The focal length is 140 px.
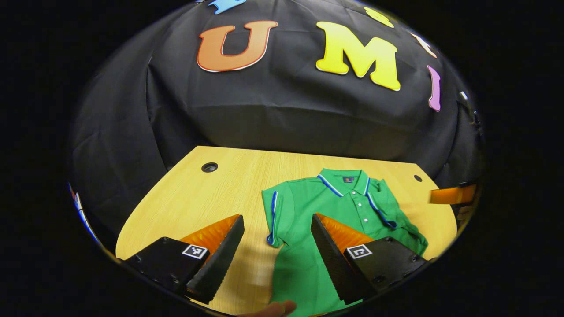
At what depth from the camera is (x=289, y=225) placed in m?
0.248

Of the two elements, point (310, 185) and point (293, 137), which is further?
point (293, 137)

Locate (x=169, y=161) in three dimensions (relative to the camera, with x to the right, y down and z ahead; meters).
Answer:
(-0.555, 0.003, 0.542)

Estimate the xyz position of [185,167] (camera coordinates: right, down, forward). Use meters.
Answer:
(-0.301, 0.021, 0.374)

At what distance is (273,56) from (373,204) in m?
0.574

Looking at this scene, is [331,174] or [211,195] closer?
[211,195]

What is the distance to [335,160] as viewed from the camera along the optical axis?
0.488 m

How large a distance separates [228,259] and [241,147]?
474 millimetres

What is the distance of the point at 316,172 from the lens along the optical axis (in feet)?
1.378

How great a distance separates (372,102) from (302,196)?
43.5cm

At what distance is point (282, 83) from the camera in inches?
15.20

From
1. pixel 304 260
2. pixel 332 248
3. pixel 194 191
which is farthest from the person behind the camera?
pixel 194 191

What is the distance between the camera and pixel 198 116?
0.440 meters

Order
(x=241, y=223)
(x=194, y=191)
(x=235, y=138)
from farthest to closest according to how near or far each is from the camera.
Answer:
1. (x=235, y=138)
2. (x=194, y=191)
3. (x=241, y=223)

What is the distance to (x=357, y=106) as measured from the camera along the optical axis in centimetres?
40.0

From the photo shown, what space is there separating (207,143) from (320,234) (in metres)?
0.545

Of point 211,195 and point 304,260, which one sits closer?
point 304,260

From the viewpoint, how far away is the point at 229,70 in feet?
1.173

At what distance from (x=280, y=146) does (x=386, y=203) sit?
1.344ft

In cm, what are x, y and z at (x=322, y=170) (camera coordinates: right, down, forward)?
(12.5, 3.2, 40.9)

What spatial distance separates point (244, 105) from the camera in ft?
1.392

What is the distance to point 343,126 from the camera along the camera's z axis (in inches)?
17.67

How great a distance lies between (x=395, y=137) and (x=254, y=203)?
1.989 feet
